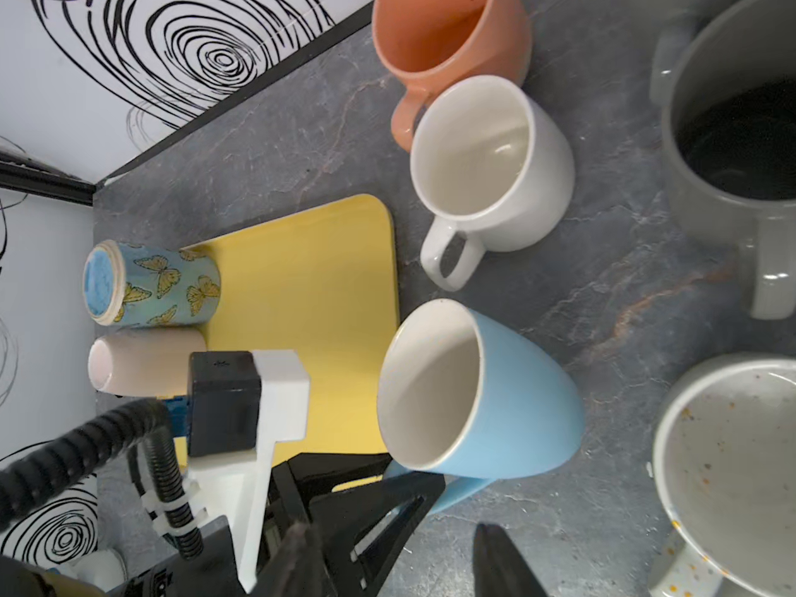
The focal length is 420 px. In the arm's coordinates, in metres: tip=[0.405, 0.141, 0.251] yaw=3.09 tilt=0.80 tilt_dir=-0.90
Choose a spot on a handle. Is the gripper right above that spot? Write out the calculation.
Handle: pixel (769, 273)
Where the gripper would land: (547, 437)
Error right in the picture: about 0.089 m
Error up in the picture: about 0.068 m
Picture right, in the arm's axes = (cos(yaw), sin(yaw)) = (cos(3.09), sin(3.09)) = (-0.999, 0.052)
Picture up, in the arm's axes = (-sin(yaw), cos(yaw)) = (-0.052, -0.999)
Move = error right * picture right + error up * picture up = 0.089 * (-0.999, 0.052) + 0.068 * (-0.052, -0.999) = (-0.092, -0.063) m
Target = tip + move = (0.405, 0.141) + (-0.092, -0.063) = (0.313, 0.078) m
Distance to move = sqrt((-0.092)^2 + (-0.063)^2) = 0.112 m
Lined up (within 0.02 m)? 0.112 >= 0.02, so no
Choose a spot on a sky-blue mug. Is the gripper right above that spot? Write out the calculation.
Sky-blue mug: pixel (482, 412)
Where the gripper would land: (547, 437)
Error right in the picture: about -0.015 m
Error up in the picture: about 0.015 m
Picture right, in the arm's axes = (cos(yaw), sin(yaw)) = (cos(3.09), sin(3.09)) = (-0.999, 0.052)
Picture up, in the arm's axes = (-sin(yaw), cos(yaw)) = (-0.052, -0.999)
Move = error right * picture right + error up * picture up = -0.015 * (-0.999, 0.052) + 0.015 * (-0.052, -0.999) = (0.014, -0.016) m
Target = tip + move = (0.405, 0.141) + (0.014, -0.016) = (0.419, 0.125) m
Distance to move = sqrt(0.014^2 + (-0.016)^2) = 0.021 m
Lined up (within 0.02 m)? 0.021 >= 0.02, so no
